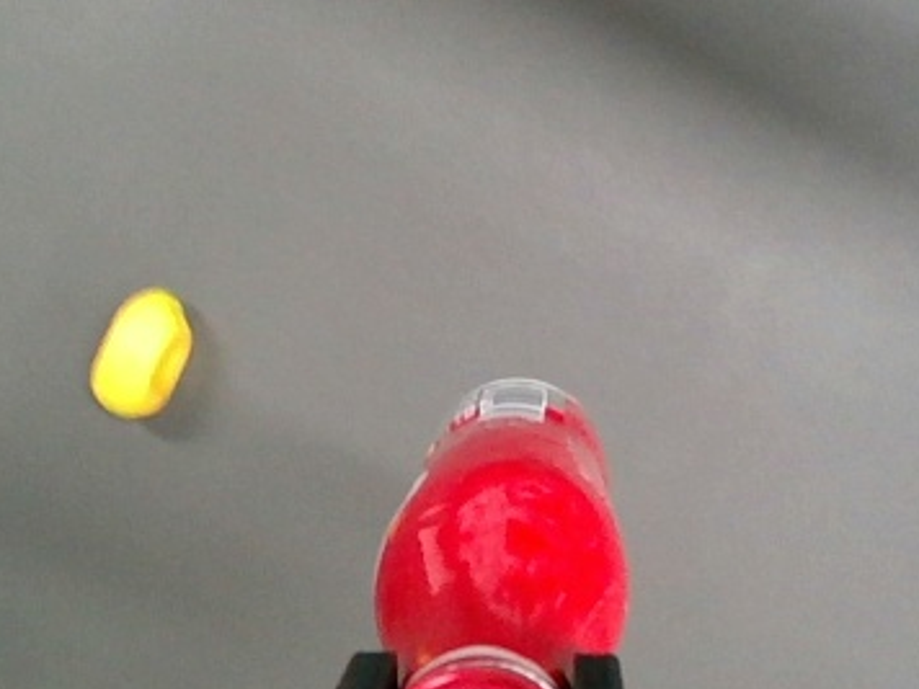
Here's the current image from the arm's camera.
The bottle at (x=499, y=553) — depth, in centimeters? 16.0 centimeters from the camera.
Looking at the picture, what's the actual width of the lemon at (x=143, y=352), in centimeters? It measures about 5.5 centimeters.
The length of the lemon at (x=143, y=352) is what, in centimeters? Looks like 8.2 centimeters.
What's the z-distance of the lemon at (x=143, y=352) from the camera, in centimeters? Roughly 60.2 centimeters from the viewpoint.
